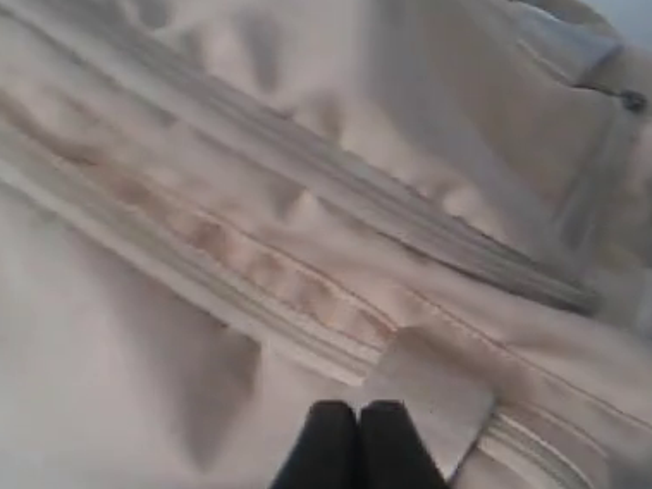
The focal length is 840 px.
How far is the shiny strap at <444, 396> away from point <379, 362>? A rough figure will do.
The distance from the shiny strap at <444, 396> to point <379, 362> is 2 cm.
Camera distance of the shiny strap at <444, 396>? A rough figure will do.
Along the camera's viewing axis, the shiny strap at <444, 396> is 25 cm out.
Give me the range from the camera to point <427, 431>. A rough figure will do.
Looking through the camera, point <427, 431> is about 25 cm away.
